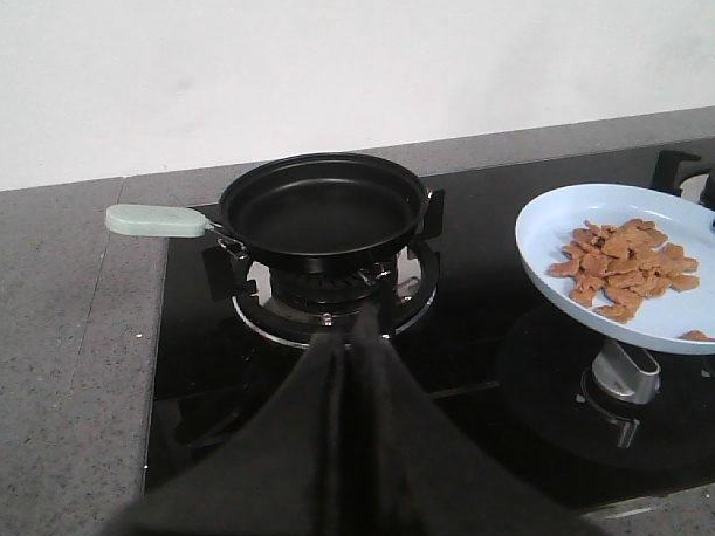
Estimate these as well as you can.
Point (18, 418) lies at roughly 40.0 cm from the camera.
The z-distance from the camera to point (315, 457) is 7.2 cm.
The range offset of point (328, 63) beyond point (280, 233) is 21.1 cm.
The distance from the camera to point (167, 362) is 43.5 cm.
Weighing point (53, 339) against point (531, 36) for camera distance, the nearer is point (53, 339).
